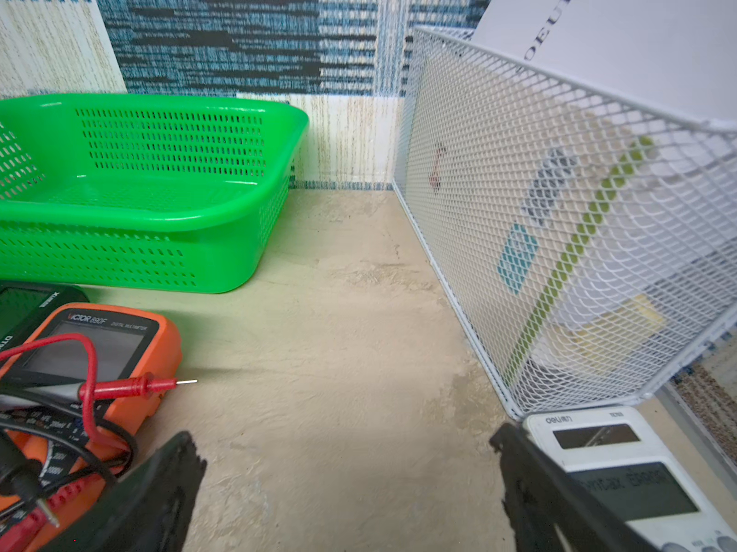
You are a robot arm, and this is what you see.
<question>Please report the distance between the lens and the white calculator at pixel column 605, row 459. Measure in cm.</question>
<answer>Its depth is about 18.6 cm.</answer>
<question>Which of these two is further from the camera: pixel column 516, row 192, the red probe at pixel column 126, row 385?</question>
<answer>Probably pixel column 516, row 192.</answer>
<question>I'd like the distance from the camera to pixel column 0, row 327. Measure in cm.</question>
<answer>About 20.1 cm from the camera.</answer>
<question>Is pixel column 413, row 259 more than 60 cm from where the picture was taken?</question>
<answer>No.</answer>
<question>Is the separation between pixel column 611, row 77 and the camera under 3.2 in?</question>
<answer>No.</answer>
